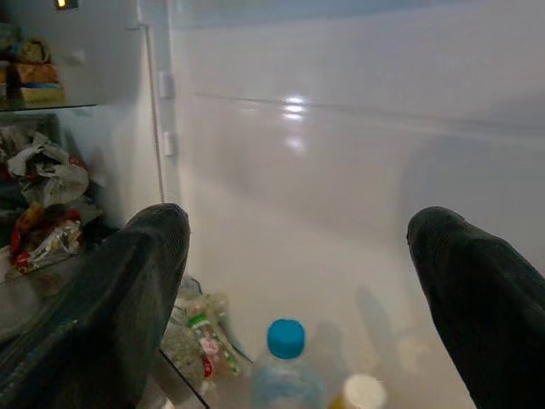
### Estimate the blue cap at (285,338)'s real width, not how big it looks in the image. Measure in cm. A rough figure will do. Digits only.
3

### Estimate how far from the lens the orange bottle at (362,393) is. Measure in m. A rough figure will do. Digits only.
0.24

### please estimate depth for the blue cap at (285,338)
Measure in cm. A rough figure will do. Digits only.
26

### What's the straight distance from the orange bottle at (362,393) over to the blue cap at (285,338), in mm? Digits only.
64

